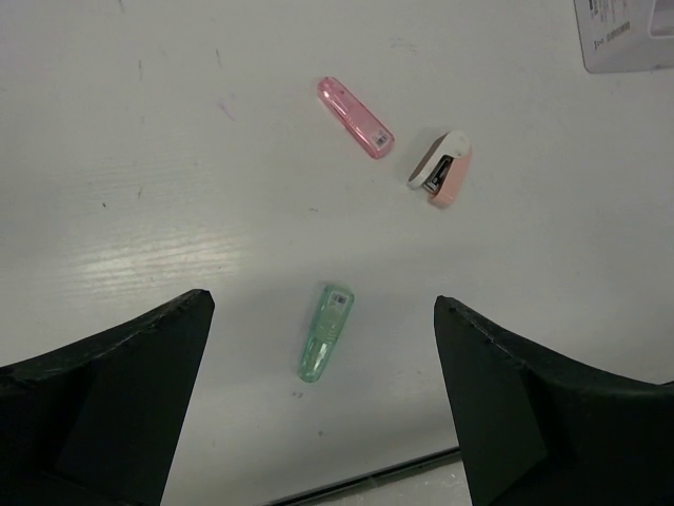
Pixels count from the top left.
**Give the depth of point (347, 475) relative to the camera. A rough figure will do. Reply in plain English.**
361 mm, roughly.

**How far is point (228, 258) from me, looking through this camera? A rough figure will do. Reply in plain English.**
345 mm.

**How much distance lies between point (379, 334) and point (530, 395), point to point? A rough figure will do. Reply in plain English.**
Somewhere around 302 mm.

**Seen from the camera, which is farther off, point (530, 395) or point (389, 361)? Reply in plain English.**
I'd go with point (389, 361).

